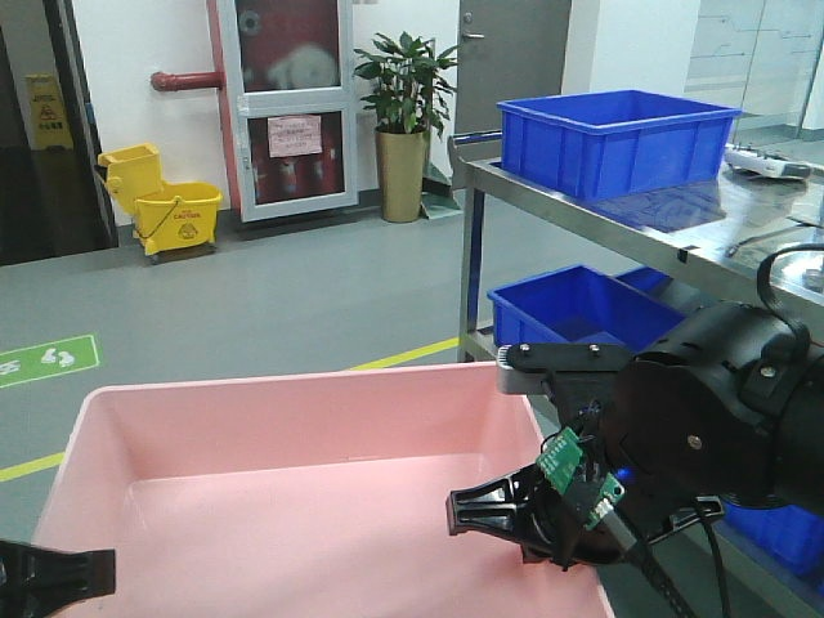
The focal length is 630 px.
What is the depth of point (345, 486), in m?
0.525
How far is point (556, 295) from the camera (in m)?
1.848
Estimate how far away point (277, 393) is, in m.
0.484
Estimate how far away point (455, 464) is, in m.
0.550
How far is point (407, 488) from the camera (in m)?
0.526
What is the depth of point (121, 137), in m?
3.290
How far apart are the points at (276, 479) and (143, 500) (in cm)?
10.4
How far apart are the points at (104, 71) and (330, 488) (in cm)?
323.8
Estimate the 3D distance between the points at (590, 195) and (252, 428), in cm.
110.4
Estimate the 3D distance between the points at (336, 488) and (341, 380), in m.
0.097
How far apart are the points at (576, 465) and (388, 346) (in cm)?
213.2
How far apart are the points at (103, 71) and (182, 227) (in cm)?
82.7
